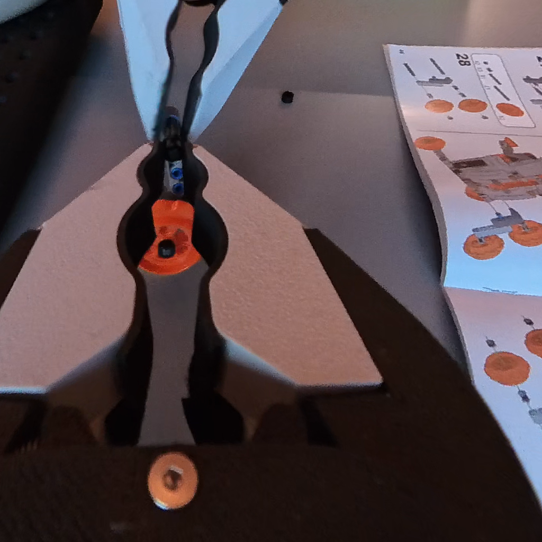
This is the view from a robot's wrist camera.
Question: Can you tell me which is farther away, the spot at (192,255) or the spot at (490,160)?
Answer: The spot at (490,160).

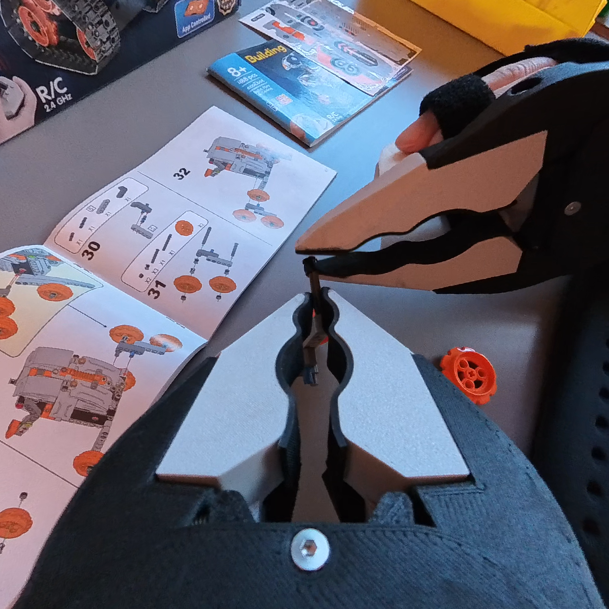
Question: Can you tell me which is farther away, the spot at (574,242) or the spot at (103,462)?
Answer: The spot at (574,242).

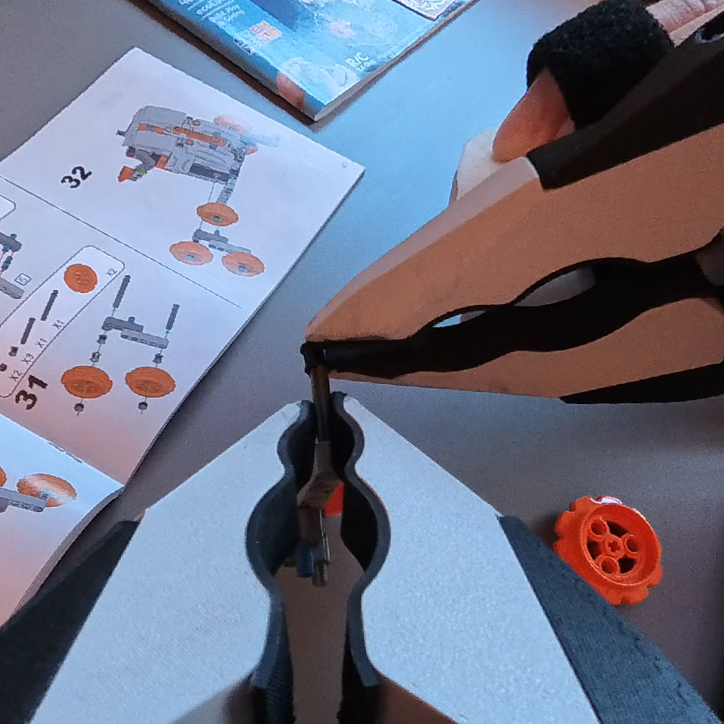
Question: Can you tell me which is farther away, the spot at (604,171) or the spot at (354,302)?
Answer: The spot at (354,302).

